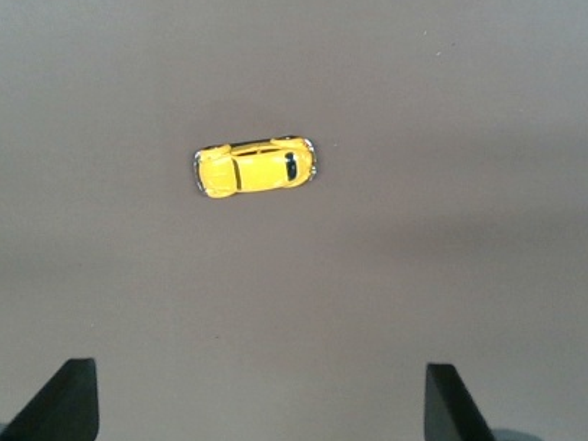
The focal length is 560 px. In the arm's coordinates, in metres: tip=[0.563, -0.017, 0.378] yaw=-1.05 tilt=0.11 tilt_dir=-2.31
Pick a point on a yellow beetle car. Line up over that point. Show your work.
Yellow beetle car: at (278, 162)
Spot straight below the gripper: (273, 154)
Gap right in the image ≈ 0.004 m
Gap up in the image ≈ -0.008 m
Image right, in the arm's axes = (cos(yaw), sin(yaw)) = (cos(-1.05), sin(-1.05)) = (0.498, -0.867)
Image up, in the arm's axes = (-sin(yaw), cos(yaw)) = (0.867, 0.498)
Move = gap right × image right + gap up × image up = 0.004 × (0.498, -0.867) + (-0.008) × (0.867, 0.498) = (-0.005, -0.007) m
Goal = tip + move = (0.563, -0.017) + (-0.005, -0.007) = (0.558, -0.024) m
Length of the move = √((-0.005)² + (-0.007)²) = 0.009 m
Lined up before moving (within 0.02 m)? 0.009 < 0.02, so yes
